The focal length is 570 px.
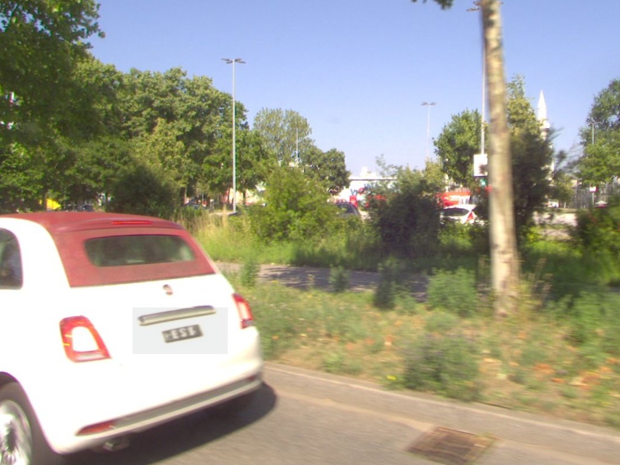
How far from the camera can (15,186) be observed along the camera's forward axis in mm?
31753

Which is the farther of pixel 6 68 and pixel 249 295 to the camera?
pixel 6 68

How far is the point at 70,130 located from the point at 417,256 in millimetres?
10974

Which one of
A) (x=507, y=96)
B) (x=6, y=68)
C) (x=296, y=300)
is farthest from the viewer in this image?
(x=6, y=68)

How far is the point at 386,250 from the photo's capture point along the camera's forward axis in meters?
15.4

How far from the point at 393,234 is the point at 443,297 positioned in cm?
695

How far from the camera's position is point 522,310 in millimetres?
5729

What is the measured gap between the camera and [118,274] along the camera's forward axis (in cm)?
323

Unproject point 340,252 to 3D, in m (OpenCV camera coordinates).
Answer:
(0.84, 0.50, 15.02)

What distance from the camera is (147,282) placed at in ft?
10.7

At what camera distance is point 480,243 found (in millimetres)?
13341

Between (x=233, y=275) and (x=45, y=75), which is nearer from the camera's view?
(x=233, y=275)

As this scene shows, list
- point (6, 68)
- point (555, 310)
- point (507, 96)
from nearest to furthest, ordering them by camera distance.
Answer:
point (507, 96) < point (555, 310) < point (6, 68)

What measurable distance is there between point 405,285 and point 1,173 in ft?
93.7

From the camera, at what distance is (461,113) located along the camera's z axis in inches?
1395

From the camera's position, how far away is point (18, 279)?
341 centimetres

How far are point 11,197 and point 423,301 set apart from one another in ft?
93.3

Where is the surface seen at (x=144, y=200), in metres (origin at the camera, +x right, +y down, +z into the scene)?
(-6.40, -1.21, 23.54)

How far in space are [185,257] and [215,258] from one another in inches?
25.2

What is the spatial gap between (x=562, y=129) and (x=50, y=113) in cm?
1264

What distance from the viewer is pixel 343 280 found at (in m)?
9.67

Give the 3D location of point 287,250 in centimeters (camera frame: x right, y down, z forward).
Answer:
(-57, 48, 1638)
